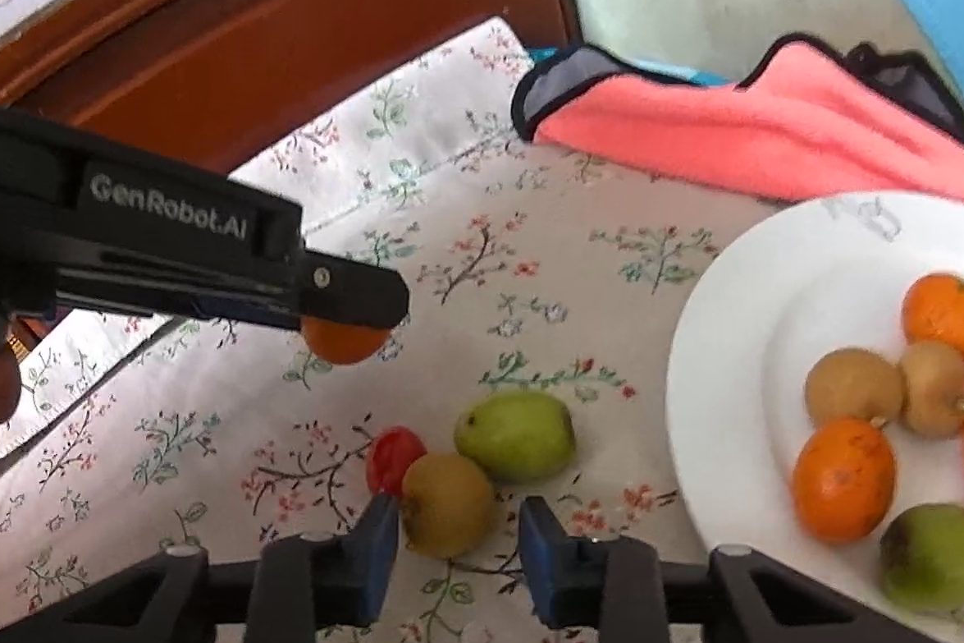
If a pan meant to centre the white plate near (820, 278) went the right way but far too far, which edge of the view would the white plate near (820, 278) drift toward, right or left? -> left
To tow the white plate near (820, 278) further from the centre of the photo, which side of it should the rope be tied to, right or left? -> right
